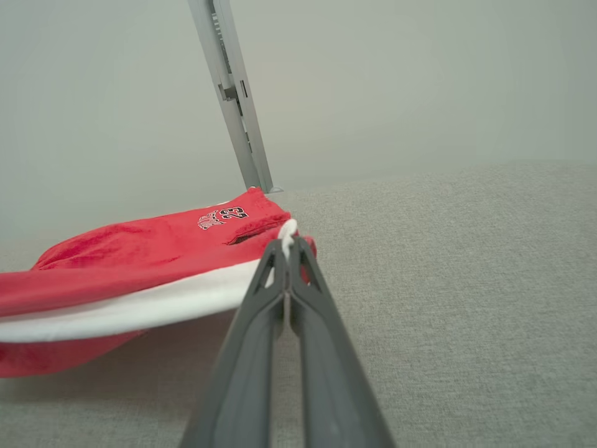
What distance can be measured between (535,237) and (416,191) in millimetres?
137

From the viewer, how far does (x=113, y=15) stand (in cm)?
61.2

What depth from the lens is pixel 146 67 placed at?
2.181ft

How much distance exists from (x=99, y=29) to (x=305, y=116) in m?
0.49

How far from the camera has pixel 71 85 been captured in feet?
2.27

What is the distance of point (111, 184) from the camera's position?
2.735ft

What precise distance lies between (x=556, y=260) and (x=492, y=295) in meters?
0.07

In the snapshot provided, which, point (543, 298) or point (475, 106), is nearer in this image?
point (543, 298)

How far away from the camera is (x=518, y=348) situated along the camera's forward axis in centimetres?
20.3

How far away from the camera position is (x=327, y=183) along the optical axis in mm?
777

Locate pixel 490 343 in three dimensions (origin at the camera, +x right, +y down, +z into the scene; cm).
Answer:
(12.7, 7.9, 20.9)

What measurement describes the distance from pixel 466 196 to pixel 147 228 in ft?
1.26

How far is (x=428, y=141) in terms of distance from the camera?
0.70 m

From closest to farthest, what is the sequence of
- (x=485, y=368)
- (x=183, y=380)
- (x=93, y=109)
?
(x=485, y=368) → (x=183, y=380) → (x=93, y=109)

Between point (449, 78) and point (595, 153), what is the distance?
0.38 metres

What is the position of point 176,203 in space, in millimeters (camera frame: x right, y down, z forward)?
(-345, -58, 849)

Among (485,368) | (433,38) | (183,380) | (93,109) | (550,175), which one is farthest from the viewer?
(93,109)

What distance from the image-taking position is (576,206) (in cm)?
31.9

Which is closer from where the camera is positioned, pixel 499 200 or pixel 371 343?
pixel 371 343

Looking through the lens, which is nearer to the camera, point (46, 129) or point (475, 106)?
point (475, 106)

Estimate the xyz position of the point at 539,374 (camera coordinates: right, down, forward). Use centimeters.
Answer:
(14.4, 9.0, 18.8)

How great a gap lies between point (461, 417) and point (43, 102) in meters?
1.00

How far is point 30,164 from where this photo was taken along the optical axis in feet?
2.67
